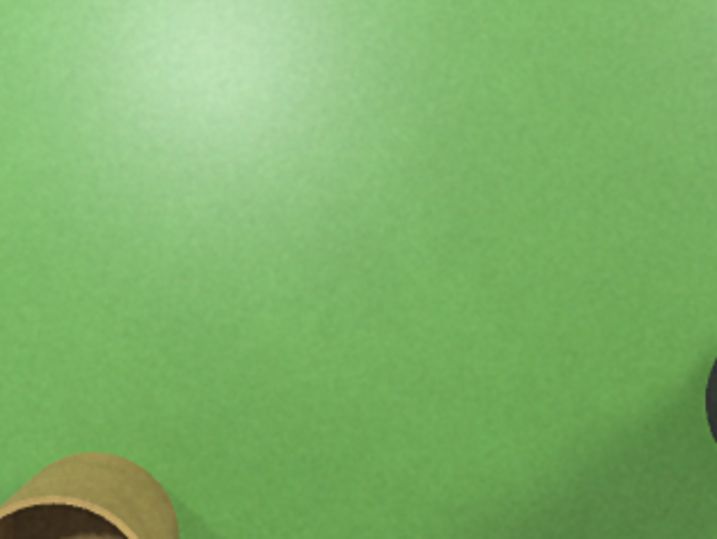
| range the surface at <460, 39> to the surface at <122, 142> | 175 millimeters |
| depth to the surface at <460, 39> | 543 millimeters |
| the surface at <476, 473> z-depth | 542 millimeters |
| measured depth of the surface at <122, 142> | 527 millimeters |
| est. distance the surface at <81, 398> to the surface at <291, 190> | 147 millimeters |
| the surface at <323, 163> depth (from camera) | 536 millimeters |
| the surface at <81, 97> z distance from camera | 525 millimeters |
